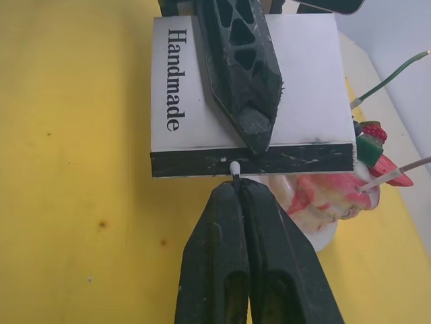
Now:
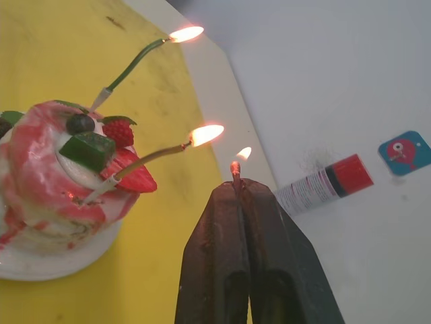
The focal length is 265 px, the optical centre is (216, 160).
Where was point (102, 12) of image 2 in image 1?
hidden
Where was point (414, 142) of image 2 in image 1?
out of view
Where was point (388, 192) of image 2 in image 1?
out of view
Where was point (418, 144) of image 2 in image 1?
out of view
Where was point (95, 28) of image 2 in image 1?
hidden
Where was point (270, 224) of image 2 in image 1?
on the gripper
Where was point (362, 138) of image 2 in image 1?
out of view
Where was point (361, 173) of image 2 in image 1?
out of view
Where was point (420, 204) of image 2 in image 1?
out of view
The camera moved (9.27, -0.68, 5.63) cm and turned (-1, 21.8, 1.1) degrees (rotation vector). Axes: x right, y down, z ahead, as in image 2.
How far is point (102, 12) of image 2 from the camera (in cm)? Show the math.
In image 1: hidden, so can't triangulate
Depth by eye ≈ 38.2 cm
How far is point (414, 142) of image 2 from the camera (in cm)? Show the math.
In image 1: out of view, so can't triangulate
Depth by eye ≈ 51.0 cm
